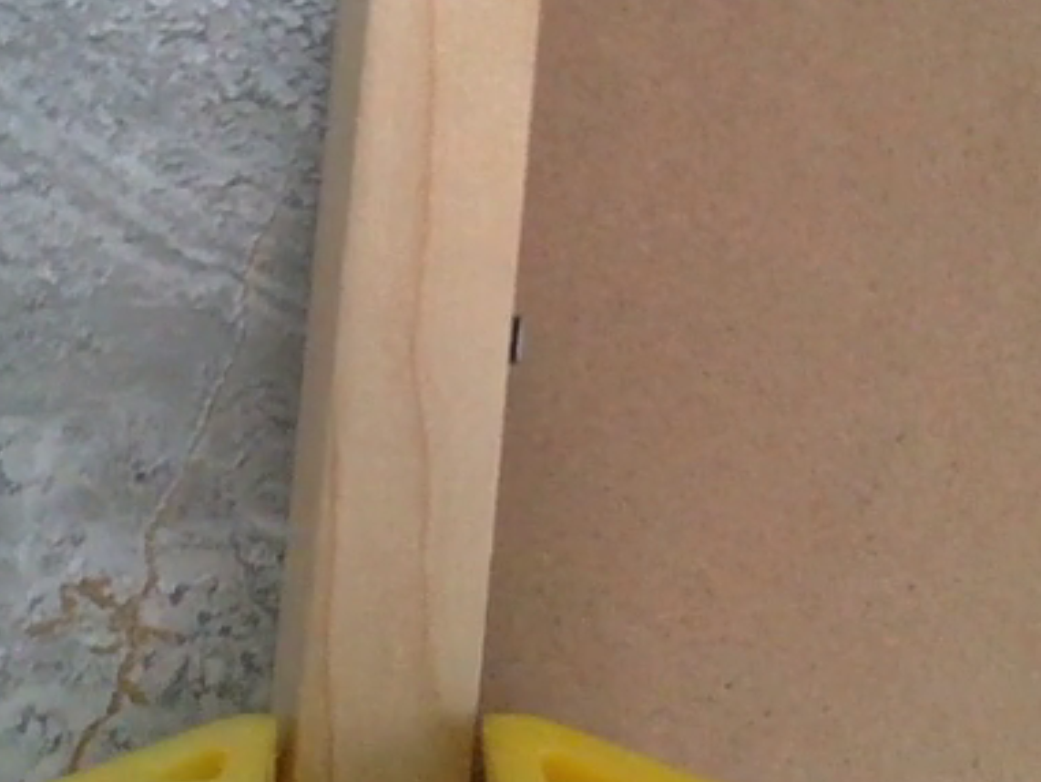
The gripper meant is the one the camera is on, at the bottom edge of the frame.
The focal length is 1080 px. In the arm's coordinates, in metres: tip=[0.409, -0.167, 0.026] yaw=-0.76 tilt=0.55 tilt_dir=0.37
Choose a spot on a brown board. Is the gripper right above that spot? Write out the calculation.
Brown board: at (864, 490)
Where the gripper would land: (380, 779)
Error right in the picture ≈ 0.052 m
Error up in the picture ≈ 0.023 m
Picture right, in the arm's axes = (cos(yaw), sin(yaw)) = (cos(-0.76), sin(-0.76)) = (0.725, -0.689)
Picture up, in the arm's axes = (-sin(yaw), cos(yaw)) = (0.689, 0.725)
Move = error right * picture right + error up * picture up = 0.052 * (0.725, -0.689) + 0.023 * (0.689, 0.725) = (0.054, -0.019) m
Target = tip + move = (0.409, -0.167) + (0.054, -0.019) = (0.463, -0.186) m
Length of the move = sqrt(0.054^2 + (-0.019)^2) = 0.057 m
Lined up (within 0.02 m)? 0.057 >= 0.02, so no
